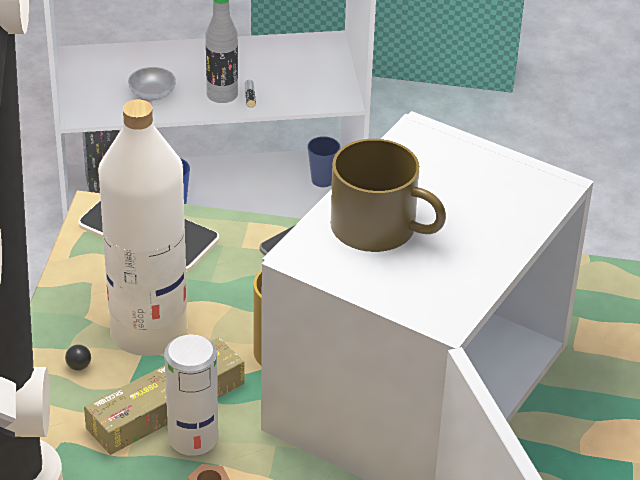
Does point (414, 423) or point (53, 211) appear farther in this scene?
point (53, 211)

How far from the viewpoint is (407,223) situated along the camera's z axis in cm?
177.7

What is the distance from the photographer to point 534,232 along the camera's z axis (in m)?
1.810

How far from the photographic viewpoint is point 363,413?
1.809 m

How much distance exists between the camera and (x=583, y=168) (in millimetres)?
3774

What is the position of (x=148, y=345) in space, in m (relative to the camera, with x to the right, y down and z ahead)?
(-0.190, 0.117, 1.989)

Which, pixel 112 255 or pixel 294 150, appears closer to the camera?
pixel 112 255

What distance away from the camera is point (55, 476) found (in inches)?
71.61

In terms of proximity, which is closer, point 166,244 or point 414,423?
point 414,423

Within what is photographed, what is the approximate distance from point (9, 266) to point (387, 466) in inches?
17.49

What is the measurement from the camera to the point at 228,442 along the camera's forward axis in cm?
190.5

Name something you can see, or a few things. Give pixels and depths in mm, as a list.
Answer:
- ball (78, 357): 1961 mm
- bottle (143, 236): 1885 mm

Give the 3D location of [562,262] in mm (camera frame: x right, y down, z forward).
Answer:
(263, 24, 1943)

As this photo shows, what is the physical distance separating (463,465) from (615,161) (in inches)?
85.68

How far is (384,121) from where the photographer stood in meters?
3.879

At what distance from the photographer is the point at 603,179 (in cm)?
374.8

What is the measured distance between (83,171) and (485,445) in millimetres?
2192

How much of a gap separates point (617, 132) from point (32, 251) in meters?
1.280
